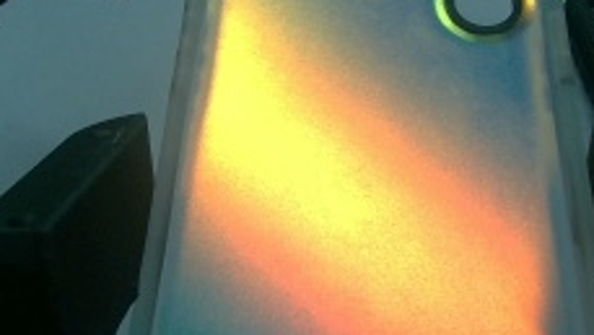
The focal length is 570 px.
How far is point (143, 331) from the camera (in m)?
0.08
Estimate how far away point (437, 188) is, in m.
0.09
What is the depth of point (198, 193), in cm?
8.6
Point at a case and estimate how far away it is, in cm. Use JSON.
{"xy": [372, 333], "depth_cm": 7.7}
